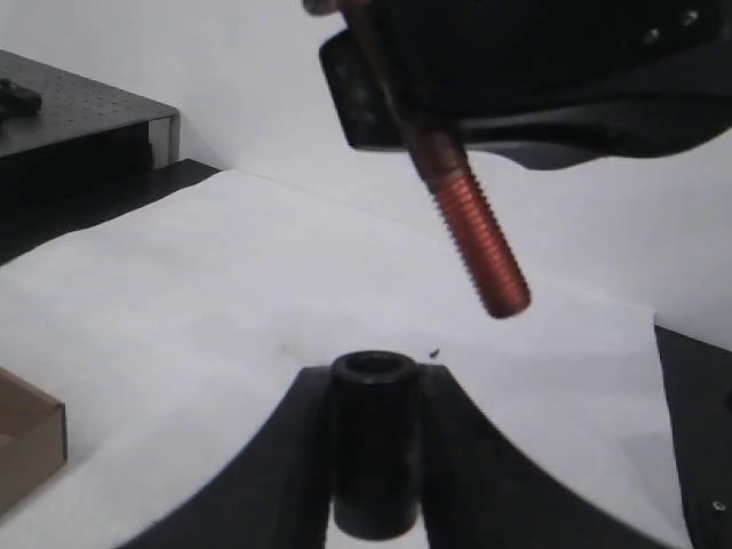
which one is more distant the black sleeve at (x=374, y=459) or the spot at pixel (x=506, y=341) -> the spot at pixel (x=506, y=341)
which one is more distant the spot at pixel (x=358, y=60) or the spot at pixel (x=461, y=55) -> the spot at pixel (x=358, y=60)
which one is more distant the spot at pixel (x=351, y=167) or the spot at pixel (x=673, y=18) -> the spot at pixel (x=351, y=167)
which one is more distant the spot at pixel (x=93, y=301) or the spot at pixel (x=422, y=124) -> the spot at pixel (x=93, y=301)
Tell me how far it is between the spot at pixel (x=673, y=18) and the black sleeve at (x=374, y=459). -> about 9.7 centimetres
